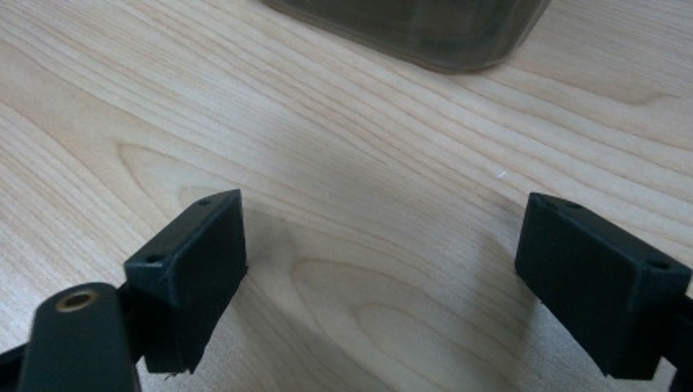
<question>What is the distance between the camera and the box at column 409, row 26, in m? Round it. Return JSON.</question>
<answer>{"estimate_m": 0.14}</answer>
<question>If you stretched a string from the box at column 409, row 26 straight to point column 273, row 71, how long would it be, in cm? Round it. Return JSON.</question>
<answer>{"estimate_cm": 6}</answer>
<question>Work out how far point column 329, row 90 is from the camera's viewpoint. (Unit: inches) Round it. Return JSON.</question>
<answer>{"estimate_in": 5}</answer>
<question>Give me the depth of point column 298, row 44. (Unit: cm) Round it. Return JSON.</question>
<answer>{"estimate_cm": 15}</answer>
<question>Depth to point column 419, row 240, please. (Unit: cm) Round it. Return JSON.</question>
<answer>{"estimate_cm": 10}</answer>
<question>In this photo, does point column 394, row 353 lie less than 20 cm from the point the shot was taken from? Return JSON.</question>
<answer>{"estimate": true}</answer>
